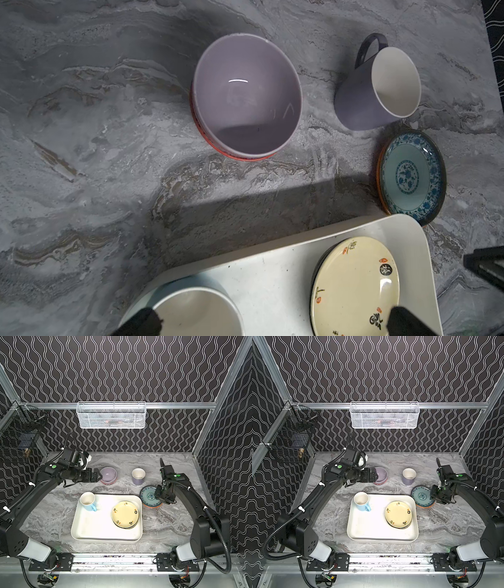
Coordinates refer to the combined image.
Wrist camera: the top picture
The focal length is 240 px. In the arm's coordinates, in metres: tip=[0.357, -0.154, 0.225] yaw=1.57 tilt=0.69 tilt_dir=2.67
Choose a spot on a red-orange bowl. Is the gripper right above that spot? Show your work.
Red-orange bowl: at (233, 155)
Where the gripper would land: (216, 260)
Error right in the image ≈ 0.015 m
Error up in the image ≈ 0.097 m
Image right, in the arm's axes = (cos(yaw), sin(yaw)) = (cos(1.57), sin(1.57)) = (0.001, 1.000)
Image up, in the arm's axes = (-sin(yaw), cos(yaw)) = (-1.000, 0.001)
Move = error right * image right + error up * image up = 0.015 * (0.001, 1.000) + 0.097 * (-1.000, 0.001) = (-0.097, 0.015) m
Goal = tip + move = (0.357, -0.154) + (-0.097, 0.015) = (0.260, -0.139) m
Length of the move = sqrt((-0.097)^2 + 0.015^2) = 0.098 m
Lined up (within 0.02 m)? 0.098 >= 0.02, so no
